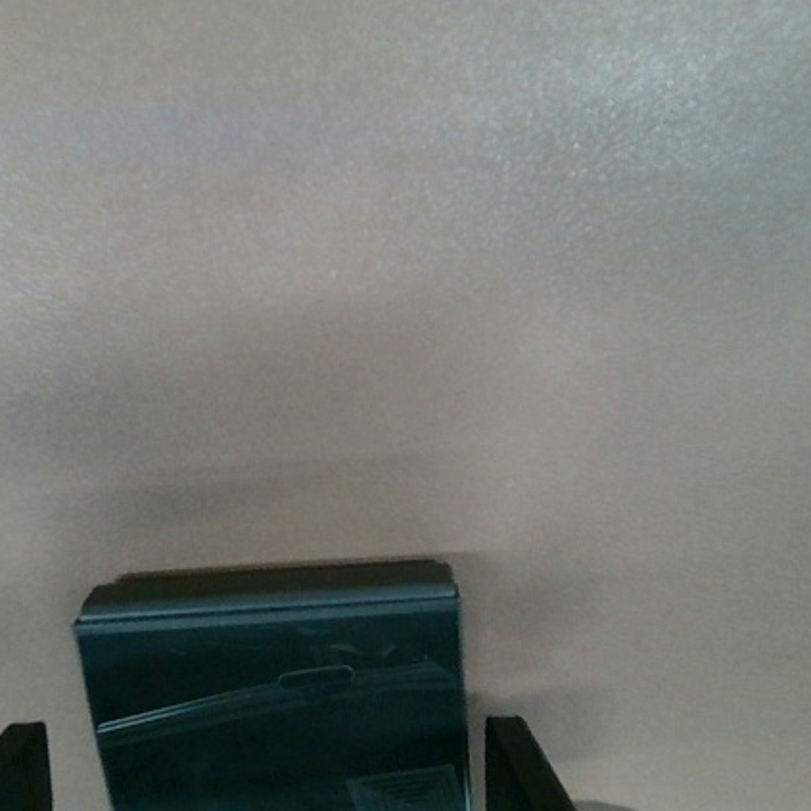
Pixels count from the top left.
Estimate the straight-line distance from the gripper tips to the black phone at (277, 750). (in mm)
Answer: 32 mm.
